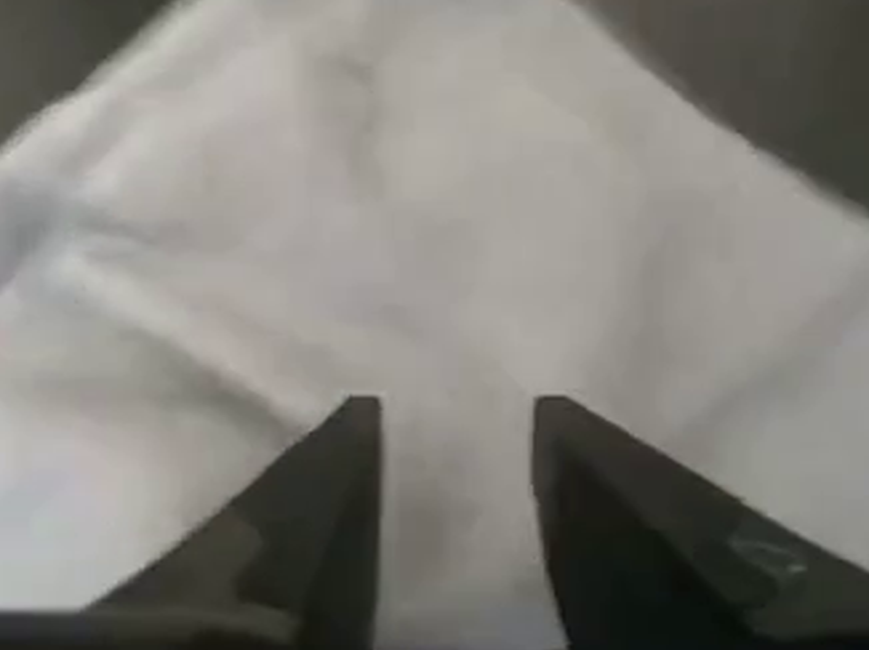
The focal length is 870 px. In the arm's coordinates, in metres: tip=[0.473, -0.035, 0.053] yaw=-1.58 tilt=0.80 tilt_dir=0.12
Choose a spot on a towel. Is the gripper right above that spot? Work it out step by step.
Towel: at (377, 193)
Where the gripper would land: (476, 516)
Gap right in the picture ≈ -0.019 m
Gap up in the picture ≈ 0.070 m
Picture right, in the arm's axes = (cos(yaw), sin(yaw)) = (cos(-1.58), sin(-1.58)) = (-0.009, -1.000)
Picture up, in the arm's axes = (-sin(yaw), cos(yaw)) = (1.000, -0.009)
Move = gap right · picture right + gap up · picture up = -0.019 · (-0.009, -1.000) + 0.070 · (1.000, -0.009) = (0.070, 0.018) m
Target = tip + move = (0.473, -0.035) + (0.070, 0.018) = (0.543, -0.017) m
Distance to move = √(0.070² + 0.018²) = 0.072 m
Lined up (within 0.02 m)? 0.072 ≥ 0.02, so no
